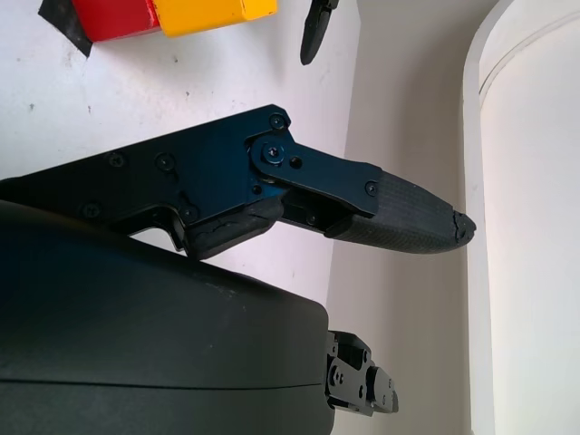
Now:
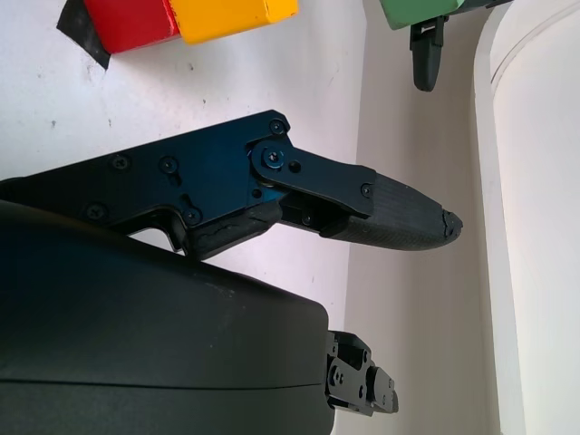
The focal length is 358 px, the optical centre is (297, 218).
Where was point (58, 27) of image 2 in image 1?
[40, 13]
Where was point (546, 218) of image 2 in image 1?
[526, 225]
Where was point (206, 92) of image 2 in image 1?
[190, 85]
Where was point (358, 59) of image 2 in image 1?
[351, 60]
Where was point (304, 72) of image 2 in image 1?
[293, 70]
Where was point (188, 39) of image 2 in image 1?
[167, 32]
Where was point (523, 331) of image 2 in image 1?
[499, 333]
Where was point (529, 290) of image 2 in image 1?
[507, 294]
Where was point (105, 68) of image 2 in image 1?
[87, 55]
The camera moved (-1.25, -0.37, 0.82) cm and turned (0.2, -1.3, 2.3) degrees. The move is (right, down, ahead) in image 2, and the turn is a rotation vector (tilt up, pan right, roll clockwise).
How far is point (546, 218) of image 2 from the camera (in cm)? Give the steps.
Same point in image 1: (526, 225)
Lens distortion: small
Without the rotation = (526, 225) rotated by (-0.2, 1.3, -2.3) degrees = (538, 217)
Parallax in x = 538 - 546 = -8 px, too small to triangulate
Depth: about 75.2 cm
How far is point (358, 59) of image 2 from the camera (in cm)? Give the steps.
Same point in image 1: (351, 60)
Lens distortion: small
Without the rotation = (351, 60) rotated by (-0.2, 1.3, -2.3) degrees = (353, 59)
Parallax in x = 353 - 358 = -5 px, too small to triangulate
Depth: about 85.9 cm
